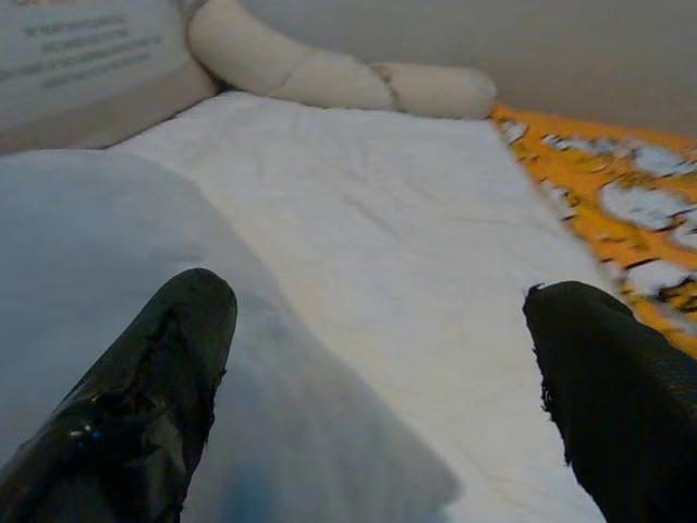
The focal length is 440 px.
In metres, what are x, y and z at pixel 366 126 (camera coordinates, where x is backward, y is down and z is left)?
(-0.926, -0.276, -0.042)

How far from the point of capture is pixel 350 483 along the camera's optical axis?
18.5cm

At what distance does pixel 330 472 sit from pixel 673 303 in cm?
44.6

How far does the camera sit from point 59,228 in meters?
0.21

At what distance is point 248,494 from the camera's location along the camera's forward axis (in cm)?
15.4

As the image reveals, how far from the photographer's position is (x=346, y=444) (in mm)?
189

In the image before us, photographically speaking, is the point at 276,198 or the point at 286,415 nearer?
the point at 286,415

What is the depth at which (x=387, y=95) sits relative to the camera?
104.7 centimetres

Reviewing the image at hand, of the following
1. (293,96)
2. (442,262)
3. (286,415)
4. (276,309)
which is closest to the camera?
(286,415)

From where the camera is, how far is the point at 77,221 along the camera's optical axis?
0.21 m

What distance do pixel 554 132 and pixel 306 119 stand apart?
0.54m

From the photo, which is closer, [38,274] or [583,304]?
[583,304]

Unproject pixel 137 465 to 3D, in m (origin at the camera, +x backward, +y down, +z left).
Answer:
(-0.060, 0.027, 0.028)

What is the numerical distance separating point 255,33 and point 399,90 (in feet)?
1.16

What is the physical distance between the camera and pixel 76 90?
0.63m

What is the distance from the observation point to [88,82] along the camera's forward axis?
0.65 m

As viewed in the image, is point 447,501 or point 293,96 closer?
point 447,501

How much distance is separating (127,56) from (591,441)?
0.86 meters

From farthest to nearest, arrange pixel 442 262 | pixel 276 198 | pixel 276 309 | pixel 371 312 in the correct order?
pixel 276 198, pixel 442 262, pixel 371 312, pixel 276 309

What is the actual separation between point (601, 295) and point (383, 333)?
0.33 metres

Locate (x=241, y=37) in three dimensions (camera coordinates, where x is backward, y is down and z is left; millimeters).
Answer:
(-1002, -500, 234)

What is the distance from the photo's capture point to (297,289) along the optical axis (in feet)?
1.50

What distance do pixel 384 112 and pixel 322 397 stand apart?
0.93 meters
